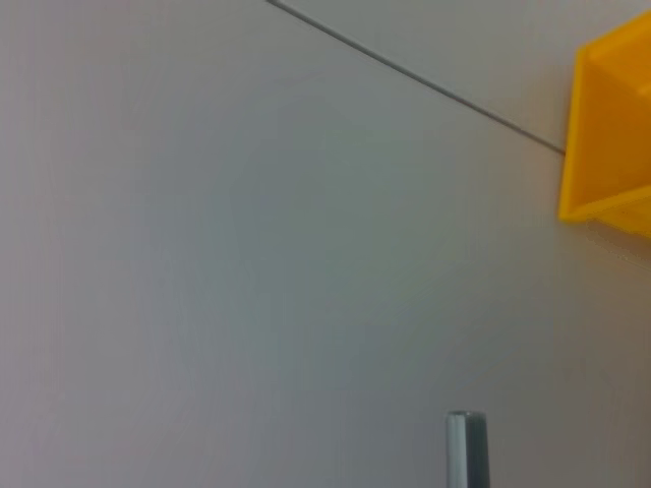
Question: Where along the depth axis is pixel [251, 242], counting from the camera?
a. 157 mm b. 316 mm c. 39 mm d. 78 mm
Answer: b

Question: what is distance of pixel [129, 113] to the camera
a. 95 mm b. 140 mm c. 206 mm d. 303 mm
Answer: d

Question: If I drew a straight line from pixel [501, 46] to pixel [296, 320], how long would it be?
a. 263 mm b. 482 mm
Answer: a

